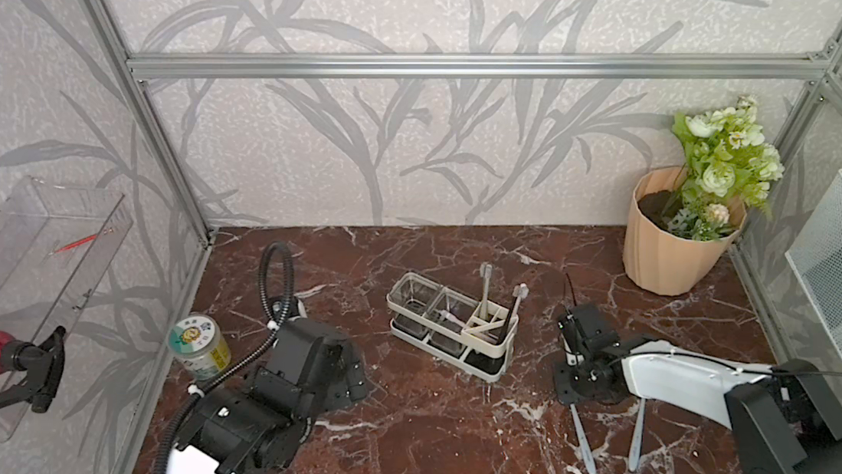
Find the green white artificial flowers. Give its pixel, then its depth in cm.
(732, 171), 93.4 cm
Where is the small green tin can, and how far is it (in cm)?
(197, 343), 95.1 cm
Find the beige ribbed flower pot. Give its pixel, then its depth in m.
(659, 258), 1.025 m
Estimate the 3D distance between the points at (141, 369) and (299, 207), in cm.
44.7
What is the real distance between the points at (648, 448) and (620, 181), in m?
0.55
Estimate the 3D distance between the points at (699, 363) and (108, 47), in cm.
98.5
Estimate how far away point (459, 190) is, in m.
1.20
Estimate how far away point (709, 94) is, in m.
1.03
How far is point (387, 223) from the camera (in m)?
1.26
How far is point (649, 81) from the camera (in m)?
1.01
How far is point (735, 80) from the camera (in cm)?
101.0
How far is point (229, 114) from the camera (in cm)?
105.2
